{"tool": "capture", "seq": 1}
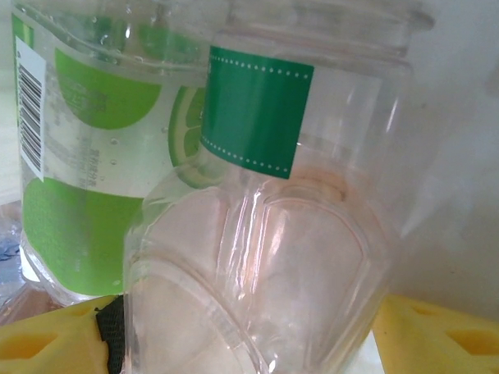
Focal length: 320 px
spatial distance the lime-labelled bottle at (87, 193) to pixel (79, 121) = 1.9 centimeters
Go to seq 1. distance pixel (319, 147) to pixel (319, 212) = 1.9 centimeters
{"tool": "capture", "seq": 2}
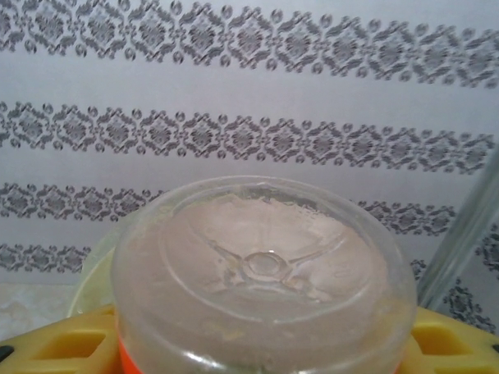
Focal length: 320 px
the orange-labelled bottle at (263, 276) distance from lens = 7.9 centimeters
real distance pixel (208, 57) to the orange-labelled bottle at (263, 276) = 38.3 centimeters
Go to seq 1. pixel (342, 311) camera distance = 9.6 centimeters
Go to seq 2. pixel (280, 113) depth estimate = 45.3 centimeters
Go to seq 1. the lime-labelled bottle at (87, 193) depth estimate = 8.2 centimeters
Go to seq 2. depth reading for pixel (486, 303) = 52.5 centimeters
